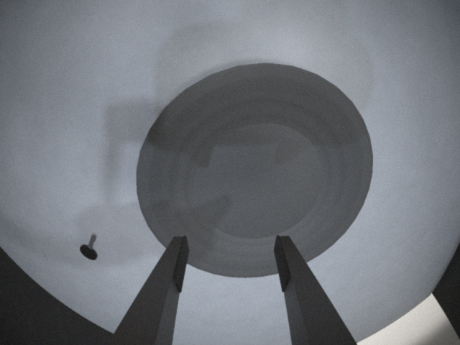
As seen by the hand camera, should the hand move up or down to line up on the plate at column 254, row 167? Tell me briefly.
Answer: I'd say up.
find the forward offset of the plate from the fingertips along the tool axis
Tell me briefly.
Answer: 72 millimetres from the fingertips.
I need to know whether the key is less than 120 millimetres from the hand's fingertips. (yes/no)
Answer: no
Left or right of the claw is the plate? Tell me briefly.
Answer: Right, no doubt.
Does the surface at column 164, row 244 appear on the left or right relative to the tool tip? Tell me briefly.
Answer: Should be left.
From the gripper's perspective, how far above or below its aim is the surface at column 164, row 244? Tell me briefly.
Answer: Approximately 54 millimetres down.
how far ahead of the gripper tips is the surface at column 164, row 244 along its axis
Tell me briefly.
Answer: Around 47 millimetres to go.
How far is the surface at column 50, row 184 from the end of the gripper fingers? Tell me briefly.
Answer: The surface at column 50, row 184 is 212 millimetres away.
